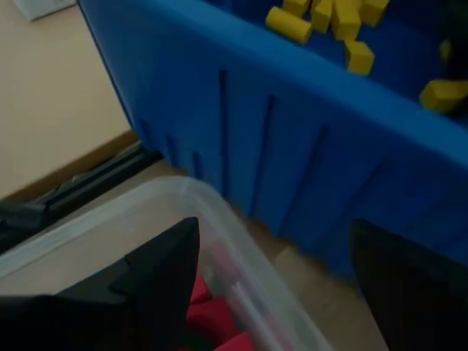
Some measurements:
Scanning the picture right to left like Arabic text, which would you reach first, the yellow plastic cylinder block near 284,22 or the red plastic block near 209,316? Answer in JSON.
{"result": "the yellow plastic cylinder block"}

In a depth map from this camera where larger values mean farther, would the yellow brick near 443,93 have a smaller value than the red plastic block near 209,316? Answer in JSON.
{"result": "no"}

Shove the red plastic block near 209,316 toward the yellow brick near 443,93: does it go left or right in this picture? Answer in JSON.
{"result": "right"}

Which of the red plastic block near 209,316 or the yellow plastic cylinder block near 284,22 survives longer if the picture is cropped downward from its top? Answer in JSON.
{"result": "the red plastic block"}

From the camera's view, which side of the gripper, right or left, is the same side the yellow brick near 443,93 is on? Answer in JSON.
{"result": "right"}

